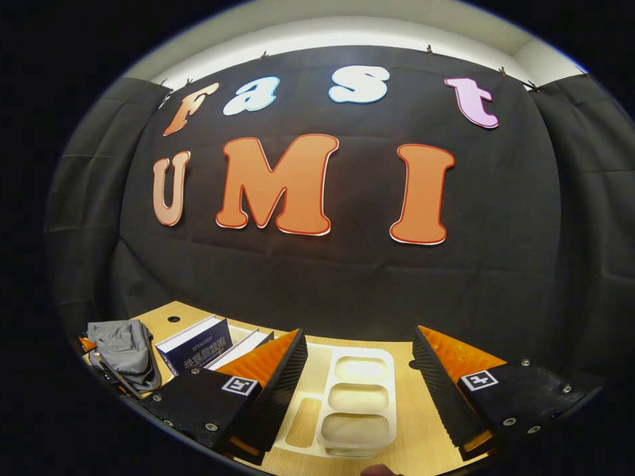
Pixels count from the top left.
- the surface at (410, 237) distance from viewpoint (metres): 0.502
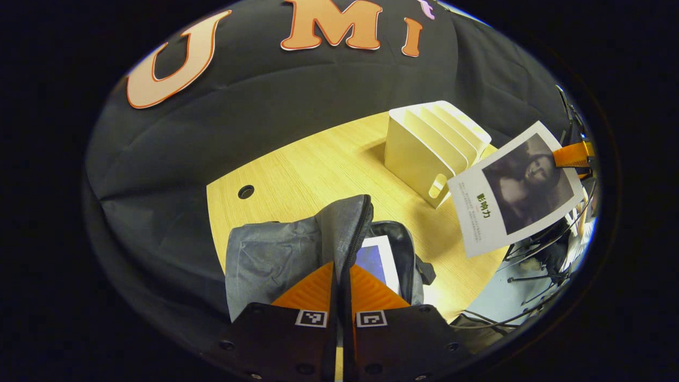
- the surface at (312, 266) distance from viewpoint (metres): 0.292
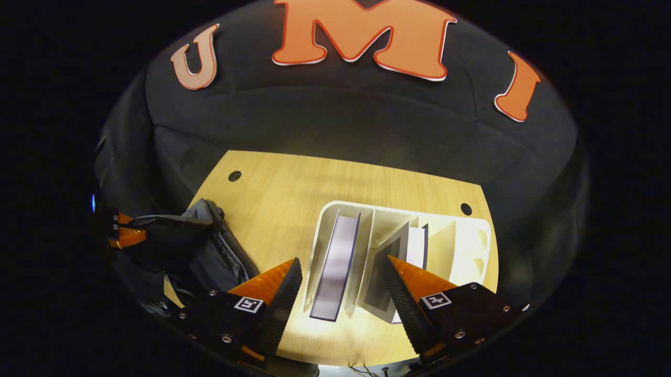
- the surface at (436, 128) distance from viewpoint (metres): 0.356
